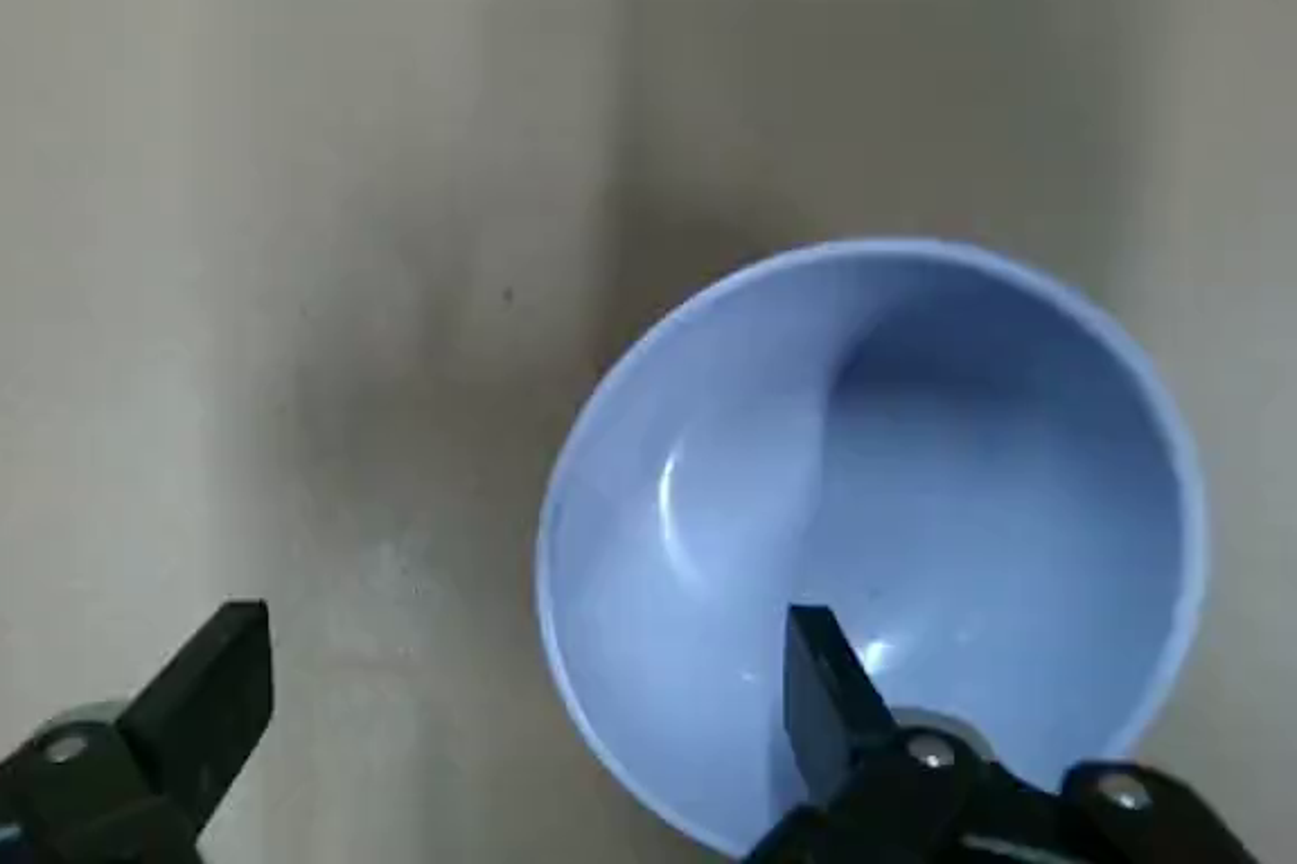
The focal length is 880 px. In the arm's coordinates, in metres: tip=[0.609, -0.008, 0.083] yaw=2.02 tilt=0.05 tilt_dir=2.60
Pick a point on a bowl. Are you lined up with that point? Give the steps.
Bowl: at (898, 434)
Where the gripper would land: (537, 555)
Error right in the picture ≈ 0.087 m
Error up in the picture ≈ 0.021 m
Picture right, in the arm's axes = (cos(yaw), sin(yaw)) = (cos(2.02), sin(2.02)) = (-0.434, 0.901)
Picture up, in the arm's axes = (-sin(yaw), cos(yaw)) = (-0.901, -0.434)
Move = error right × picture right + error up × picture up = 0.087 × (-0.434, 0.901) + 0.021 × (-0.901, -0.434) = (-0.057, 0.069) m
New position = tip + move = (0.609, -0.008) + (-0.057, 0.069) = (0.552, 0.061) m
Length of the move = √((-0.057)² + 0.069²) = 0.089 m
Lined up (within 0.02 m)? 0.089 ≥ 0.02, so no
